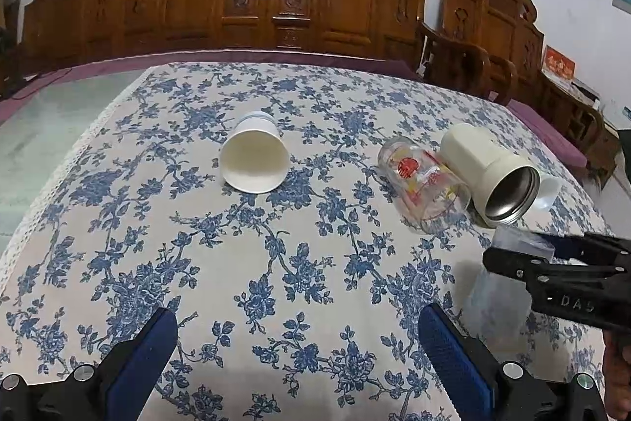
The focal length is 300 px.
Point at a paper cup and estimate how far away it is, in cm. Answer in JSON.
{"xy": [255, 158], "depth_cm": 29.0}
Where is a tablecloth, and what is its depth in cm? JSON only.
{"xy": [280, 293], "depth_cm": 23.3}
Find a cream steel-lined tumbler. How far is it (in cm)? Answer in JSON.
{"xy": [490, 175], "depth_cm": 27.8}
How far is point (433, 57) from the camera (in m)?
1.000
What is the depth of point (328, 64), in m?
1.030
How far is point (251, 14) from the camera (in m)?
1.058
